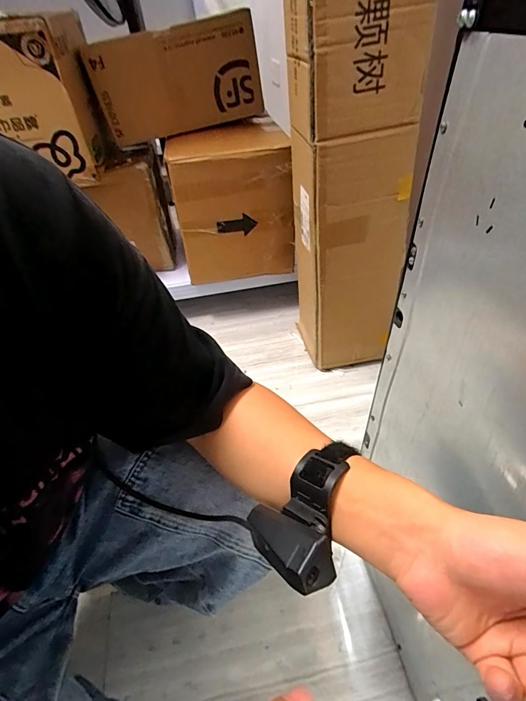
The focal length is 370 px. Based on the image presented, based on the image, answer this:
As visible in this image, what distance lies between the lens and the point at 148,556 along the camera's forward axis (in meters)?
0.389

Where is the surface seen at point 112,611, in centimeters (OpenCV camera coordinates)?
(-25.4, 44.1, 61.8)

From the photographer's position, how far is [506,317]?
0.221 metres

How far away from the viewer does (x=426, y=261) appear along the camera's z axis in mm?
313

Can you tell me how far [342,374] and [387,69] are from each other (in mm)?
645

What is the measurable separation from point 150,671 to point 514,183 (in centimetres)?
75.7

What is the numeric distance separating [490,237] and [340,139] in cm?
48.8

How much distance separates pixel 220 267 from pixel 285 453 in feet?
2.730

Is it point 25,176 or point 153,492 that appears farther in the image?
point 153,492

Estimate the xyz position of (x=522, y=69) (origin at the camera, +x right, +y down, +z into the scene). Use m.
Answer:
(0.140, -0.151, 0.197)

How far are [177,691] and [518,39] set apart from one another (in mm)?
803

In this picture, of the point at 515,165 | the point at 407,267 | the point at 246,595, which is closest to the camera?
the point at 515,165

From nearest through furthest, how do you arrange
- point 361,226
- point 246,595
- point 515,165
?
point 515,165 → point 246,595 → point 361,226

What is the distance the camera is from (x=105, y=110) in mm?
881

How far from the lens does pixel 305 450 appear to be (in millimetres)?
284

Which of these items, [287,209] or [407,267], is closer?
[407,267]

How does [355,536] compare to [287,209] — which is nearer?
[355,536]

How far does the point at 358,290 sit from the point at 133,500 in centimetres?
64.1

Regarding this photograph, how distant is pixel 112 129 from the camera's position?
35.31 inches

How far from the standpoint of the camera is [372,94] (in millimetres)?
602

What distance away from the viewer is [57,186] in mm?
220

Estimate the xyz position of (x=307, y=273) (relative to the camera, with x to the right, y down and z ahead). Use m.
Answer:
(0.129, -0.221, 1.054)

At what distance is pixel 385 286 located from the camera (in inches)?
32.19
